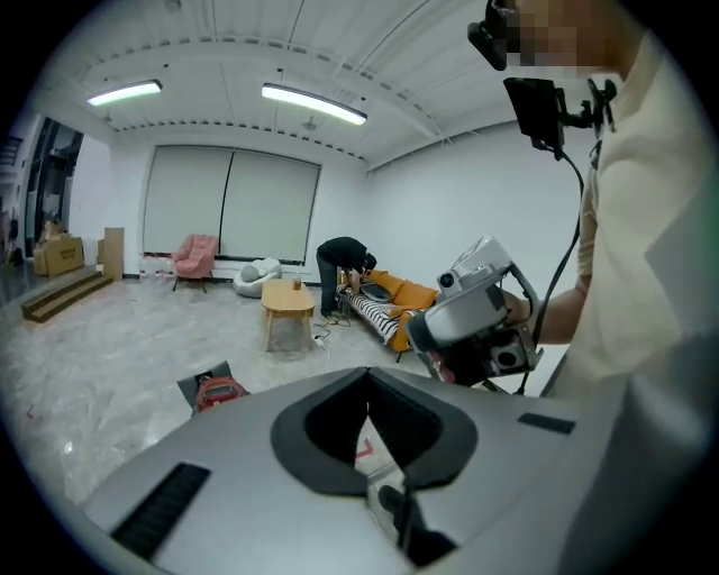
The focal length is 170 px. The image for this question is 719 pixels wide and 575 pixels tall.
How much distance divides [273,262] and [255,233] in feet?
2.704

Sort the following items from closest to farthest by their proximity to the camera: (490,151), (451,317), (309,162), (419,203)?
(451,317) < (490,151) < (419,203) < (309,162)

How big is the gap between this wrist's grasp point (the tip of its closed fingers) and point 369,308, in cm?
186.5

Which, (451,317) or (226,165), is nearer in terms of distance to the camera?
(451,317)

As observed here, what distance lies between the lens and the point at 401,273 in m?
2.445

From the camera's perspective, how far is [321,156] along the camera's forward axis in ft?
9.278

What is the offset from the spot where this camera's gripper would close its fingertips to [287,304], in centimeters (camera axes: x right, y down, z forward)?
(-67.2, 11.7, 129.2)

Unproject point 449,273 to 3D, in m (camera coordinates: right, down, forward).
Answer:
(0.106, -0.015, 0.194)

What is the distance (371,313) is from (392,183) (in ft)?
7.456

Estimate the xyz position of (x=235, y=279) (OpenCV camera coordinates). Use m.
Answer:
(-2.081, -0.103, 2.384)

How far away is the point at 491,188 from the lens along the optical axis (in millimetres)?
1331

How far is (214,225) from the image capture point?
2.456m

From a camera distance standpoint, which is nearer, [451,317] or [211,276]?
[451,317]

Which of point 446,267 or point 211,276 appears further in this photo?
point 211,276

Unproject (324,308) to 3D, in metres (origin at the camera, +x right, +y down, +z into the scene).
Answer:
(-0.521, 0.305, 2.214)

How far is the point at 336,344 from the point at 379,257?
5.608 feet

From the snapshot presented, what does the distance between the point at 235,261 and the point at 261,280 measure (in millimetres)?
1040

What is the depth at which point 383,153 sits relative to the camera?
270.6cm

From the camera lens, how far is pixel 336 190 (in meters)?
3.201

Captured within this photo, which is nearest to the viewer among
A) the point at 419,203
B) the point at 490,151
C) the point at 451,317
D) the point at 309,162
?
the point at 451,317

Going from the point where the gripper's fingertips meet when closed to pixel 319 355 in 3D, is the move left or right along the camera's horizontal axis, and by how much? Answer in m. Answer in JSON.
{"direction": "left", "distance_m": 0.414}

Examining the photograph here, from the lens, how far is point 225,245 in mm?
2668

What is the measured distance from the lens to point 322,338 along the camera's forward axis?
1774 millimetres

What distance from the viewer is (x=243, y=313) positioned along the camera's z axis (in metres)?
1.868

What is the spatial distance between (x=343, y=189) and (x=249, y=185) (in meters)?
1.837

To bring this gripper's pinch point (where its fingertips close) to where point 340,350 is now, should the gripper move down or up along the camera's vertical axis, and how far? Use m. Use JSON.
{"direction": "down", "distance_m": 0.604}

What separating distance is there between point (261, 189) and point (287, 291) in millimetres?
2388
